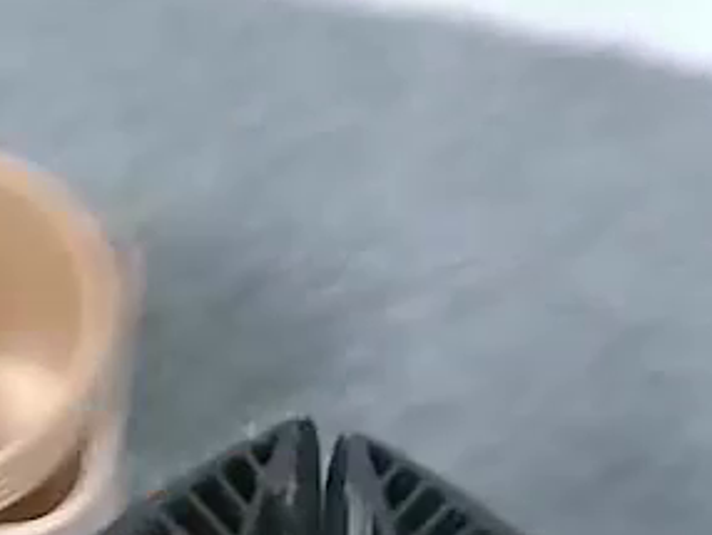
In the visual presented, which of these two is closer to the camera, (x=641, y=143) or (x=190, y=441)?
(x=190, y=441)

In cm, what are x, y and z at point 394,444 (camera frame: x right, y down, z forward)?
(1.4, 6.4, 41.3)

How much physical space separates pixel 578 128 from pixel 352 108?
4.01 inches

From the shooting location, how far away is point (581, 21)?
0.54 m

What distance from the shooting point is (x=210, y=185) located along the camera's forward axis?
1.487 feet

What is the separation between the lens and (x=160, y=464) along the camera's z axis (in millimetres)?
396

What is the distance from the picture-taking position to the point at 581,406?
432 mm

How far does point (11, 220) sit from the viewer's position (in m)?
0.28

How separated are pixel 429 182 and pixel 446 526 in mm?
366

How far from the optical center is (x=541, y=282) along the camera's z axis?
1.497 ft

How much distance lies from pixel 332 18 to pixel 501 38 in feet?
0.26

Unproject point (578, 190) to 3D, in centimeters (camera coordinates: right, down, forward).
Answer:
(9.6, -3.3, 48.2)

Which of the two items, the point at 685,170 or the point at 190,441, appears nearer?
the point at 190,441

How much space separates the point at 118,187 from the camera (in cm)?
44.6

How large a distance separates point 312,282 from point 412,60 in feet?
0.40

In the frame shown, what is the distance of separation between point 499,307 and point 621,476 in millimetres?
79

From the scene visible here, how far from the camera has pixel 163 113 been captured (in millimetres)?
466

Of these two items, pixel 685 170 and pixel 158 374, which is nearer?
pixel 158 374

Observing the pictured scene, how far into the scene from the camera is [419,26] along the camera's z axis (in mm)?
512

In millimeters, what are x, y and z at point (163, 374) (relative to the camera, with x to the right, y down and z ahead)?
(-70, 39, 412)

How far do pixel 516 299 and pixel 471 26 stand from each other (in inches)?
5.56
